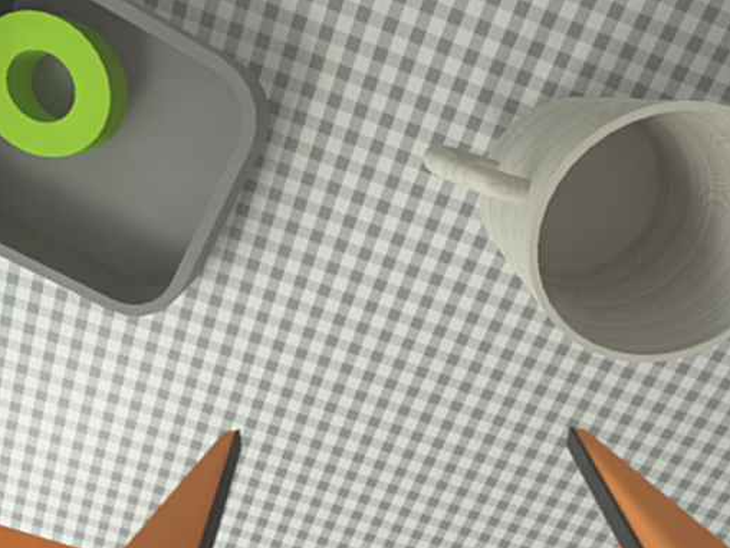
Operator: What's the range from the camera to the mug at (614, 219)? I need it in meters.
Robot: 0.283 meters or so.
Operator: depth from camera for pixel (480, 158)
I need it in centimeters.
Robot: Around 25.3 centimeters.
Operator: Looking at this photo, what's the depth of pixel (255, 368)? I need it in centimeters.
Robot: Its depth is about 32.0 centimeters.
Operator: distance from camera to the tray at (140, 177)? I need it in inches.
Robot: The depth is 11.2 inches.
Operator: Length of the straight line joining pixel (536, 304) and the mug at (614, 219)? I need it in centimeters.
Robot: Estimated: 5.9 centimeters.
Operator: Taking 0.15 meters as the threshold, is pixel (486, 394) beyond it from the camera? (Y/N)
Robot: Y
